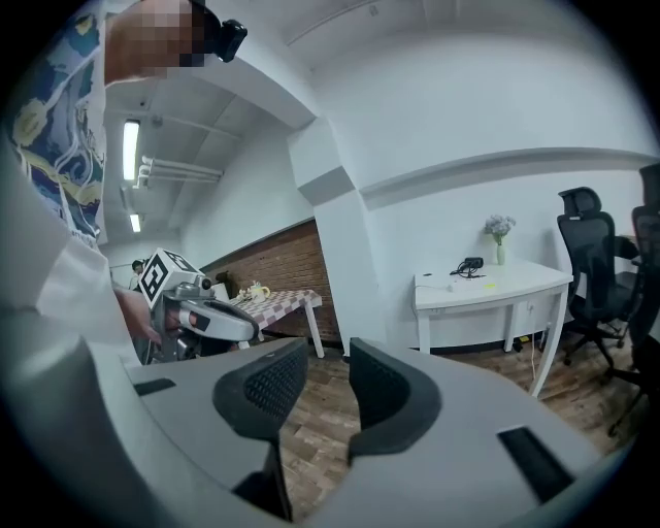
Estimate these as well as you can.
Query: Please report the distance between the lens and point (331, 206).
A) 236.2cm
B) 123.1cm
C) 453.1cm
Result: B) 123.1cm
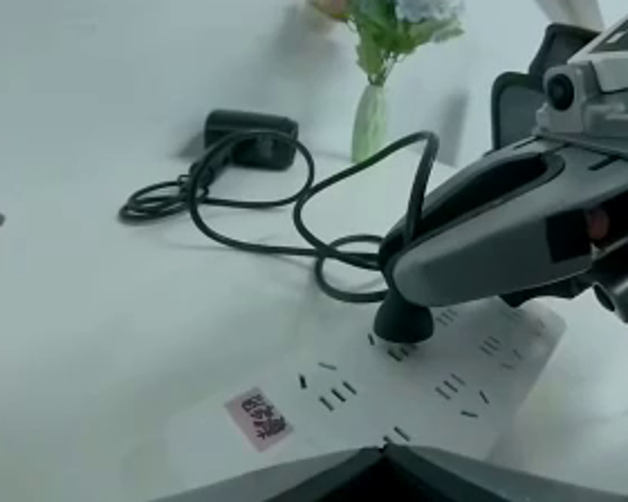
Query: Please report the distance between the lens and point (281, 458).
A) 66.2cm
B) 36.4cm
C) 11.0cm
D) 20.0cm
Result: C) 11.0cm
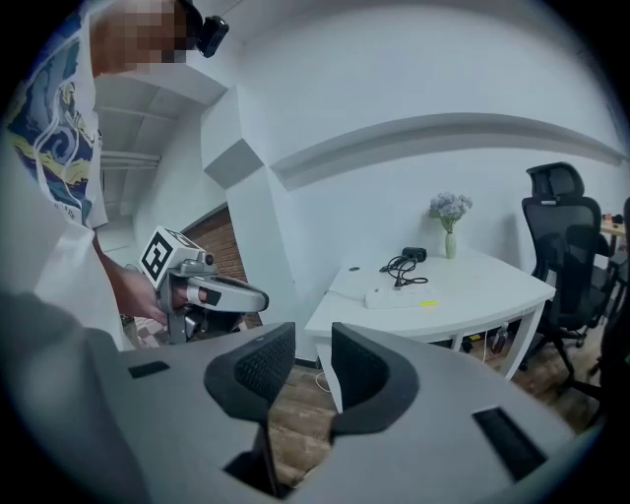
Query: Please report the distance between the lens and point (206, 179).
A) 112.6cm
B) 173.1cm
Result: A) 112.6cm
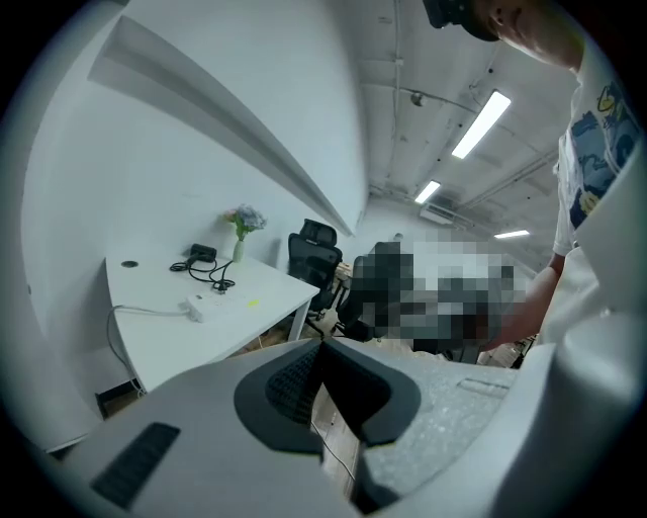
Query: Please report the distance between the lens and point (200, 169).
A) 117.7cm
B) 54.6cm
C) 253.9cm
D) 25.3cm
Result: B) 54.6cm
